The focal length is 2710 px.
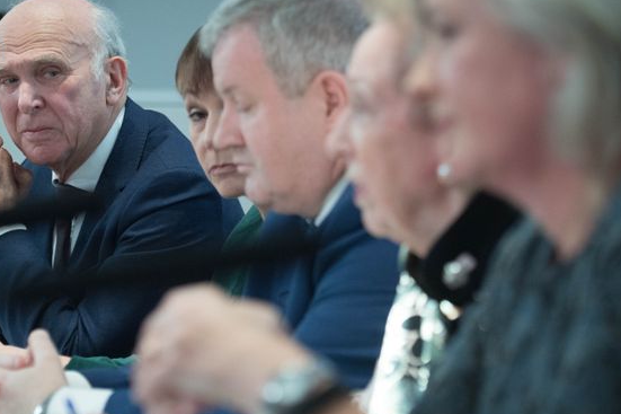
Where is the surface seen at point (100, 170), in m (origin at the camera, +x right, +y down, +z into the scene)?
(-0.50, -0.09, 6.46)

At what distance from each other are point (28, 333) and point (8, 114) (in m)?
1.26

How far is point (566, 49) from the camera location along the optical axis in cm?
192

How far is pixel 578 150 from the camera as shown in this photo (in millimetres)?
1953

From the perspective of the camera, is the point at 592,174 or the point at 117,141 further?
the point at 117,141

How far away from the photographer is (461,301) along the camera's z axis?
9.89 ft

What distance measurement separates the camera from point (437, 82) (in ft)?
6.93

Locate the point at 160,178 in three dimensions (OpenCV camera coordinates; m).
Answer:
(-0.33, -0.06, 5.96)

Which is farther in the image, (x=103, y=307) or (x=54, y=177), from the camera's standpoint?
(x=54, y=177)

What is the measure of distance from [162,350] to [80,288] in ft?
0.73

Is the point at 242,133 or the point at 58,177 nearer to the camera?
the point at 242,133

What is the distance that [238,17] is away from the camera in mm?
4059

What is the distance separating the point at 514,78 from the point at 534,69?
16mm

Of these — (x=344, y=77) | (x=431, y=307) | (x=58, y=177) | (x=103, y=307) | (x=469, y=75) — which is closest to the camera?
(x=469, y=75)

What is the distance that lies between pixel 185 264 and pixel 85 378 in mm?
2522

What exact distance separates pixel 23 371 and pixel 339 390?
81.9 inches

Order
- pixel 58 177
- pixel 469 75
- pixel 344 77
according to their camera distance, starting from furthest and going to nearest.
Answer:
pixel 58 177 → pixel 344 77 → pixel 469 75

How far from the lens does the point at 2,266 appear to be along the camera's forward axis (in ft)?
18.2

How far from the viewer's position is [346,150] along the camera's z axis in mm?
3925

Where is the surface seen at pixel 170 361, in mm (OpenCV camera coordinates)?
(-103, 113, 1990)

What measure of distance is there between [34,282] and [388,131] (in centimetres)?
113

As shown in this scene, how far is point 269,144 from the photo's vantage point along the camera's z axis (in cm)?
405

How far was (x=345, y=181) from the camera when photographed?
402 cm
